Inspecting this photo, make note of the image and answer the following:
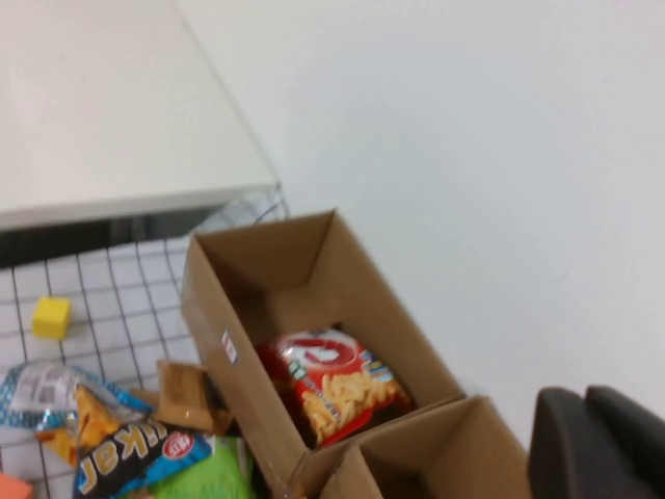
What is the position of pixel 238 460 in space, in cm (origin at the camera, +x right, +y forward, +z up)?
(-10.3, 70.8, -22.0)

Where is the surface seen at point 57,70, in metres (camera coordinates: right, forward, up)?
(-0.434, 1.012, 0.307)

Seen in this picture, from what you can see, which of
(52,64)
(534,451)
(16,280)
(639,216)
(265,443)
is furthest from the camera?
(52,64)

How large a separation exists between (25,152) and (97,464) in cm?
48.5

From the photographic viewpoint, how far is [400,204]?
0.787 metres

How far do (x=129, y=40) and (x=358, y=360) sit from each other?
2.405ft

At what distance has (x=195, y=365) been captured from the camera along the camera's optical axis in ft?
2.628

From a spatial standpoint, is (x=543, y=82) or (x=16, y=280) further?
(x=16, y=280)

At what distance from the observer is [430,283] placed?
0.760 metres

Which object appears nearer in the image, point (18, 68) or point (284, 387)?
point (284, 387)

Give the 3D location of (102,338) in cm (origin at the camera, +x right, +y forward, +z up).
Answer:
(-28.8, 80.2, -9.5)

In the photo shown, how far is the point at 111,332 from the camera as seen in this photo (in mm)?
811

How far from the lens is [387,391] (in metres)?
0.746

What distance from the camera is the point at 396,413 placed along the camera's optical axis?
0.747 meters

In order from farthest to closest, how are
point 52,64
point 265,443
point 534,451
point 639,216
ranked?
1. point 52,64
2. point 265,443
3. point 639,216
4. point 534,451

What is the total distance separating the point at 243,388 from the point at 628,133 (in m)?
0.450

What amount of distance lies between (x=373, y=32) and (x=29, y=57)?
1.896 ft

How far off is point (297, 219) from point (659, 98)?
0.463 m

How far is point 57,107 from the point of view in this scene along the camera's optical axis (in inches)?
37.62

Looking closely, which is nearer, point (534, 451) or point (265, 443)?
point (534, 451)

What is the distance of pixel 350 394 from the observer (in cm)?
72.1

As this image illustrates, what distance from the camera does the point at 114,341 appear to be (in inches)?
31.68

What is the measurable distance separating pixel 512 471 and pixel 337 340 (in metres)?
0.260
